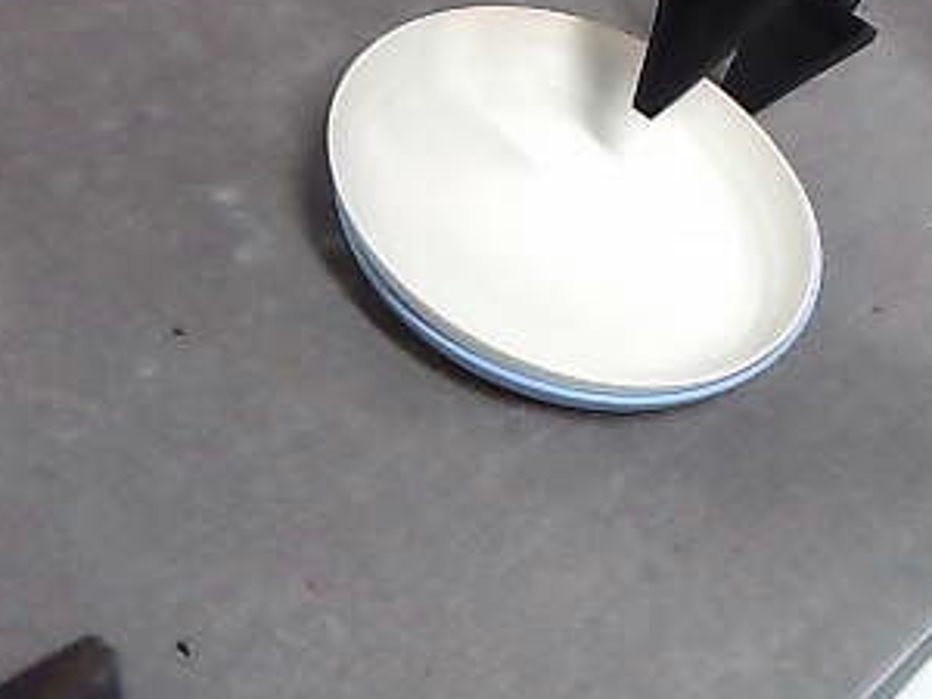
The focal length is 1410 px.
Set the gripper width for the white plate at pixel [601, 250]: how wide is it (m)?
0.20 m.
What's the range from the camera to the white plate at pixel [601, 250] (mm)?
571 mm.
